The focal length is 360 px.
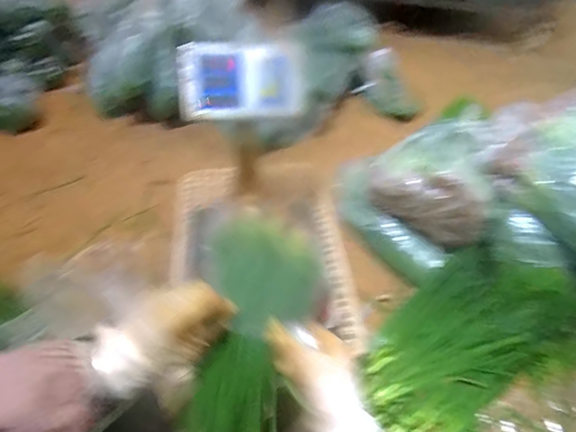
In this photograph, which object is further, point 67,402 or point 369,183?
point 369,183

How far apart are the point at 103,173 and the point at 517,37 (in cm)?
208.7

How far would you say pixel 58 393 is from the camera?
0.282 meters

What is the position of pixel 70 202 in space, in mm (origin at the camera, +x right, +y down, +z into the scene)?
(-717, -44, 1192)

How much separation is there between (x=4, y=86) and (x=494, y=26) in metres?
2.247

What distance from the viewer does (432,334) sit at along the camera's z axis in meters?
0.836

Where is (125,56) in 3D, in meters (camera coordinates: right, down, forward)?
(-0.580, -0.568, 1.286)

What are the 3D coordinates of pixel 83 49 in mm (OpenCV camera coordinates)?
(-921, -753, 1630)

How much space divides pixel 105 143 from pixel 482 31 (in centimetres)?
192.0

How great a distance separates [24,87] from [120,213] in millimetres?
723

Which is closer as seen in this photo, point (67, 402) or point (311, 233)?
point (67, 402)

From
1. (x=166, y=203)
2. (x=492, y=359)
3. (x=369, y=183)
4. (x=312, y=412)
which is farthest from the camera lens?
(x=166, y=203)

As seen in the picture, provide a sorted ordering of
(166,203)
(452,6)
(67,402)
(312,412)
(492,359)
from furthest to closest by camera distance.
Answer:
(452,6)
(166,203)
(492,359)
(312,412)
(67,402)

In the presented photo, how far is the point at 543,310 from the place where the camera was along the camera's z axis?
0.783 m

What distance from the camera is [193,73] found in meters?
0.698

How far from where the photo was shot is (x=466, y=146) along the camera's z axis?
0.869 meters

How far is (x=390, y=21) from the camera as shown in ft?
6.418

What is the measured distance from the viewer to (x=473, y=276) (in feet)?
2.935

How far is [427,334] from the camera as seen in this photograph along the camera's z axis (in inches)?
33.12

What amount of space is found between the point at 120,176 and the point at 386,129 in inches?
41.70

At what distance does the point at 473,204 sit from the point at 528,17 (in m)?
1.559

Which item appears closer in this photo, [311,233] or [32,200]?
[311,233]

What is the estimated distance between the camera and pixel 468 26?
1913 millimetres
